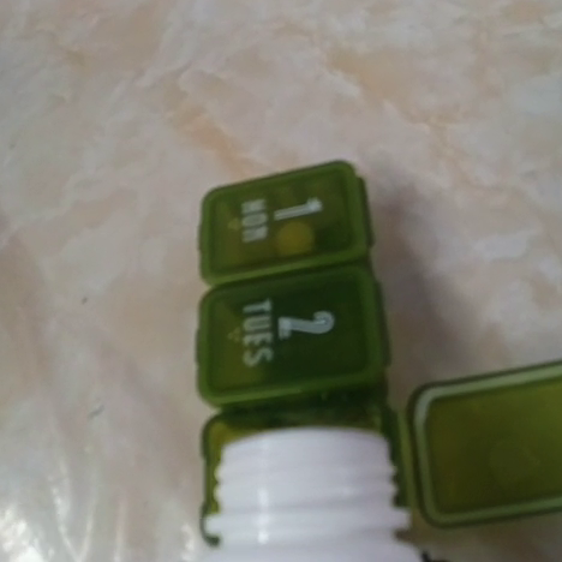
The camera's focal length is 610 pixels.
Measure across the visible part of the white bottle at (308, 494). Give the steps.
True size ≈ 2.5 cm
Opposite edges: (216, 494), (394, 494)
Apparent size = 394 - 216 = 178 px
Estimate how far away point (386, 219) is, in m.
0.166
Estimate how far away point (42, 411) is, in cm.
16.5
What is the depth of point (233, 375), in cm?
12.9
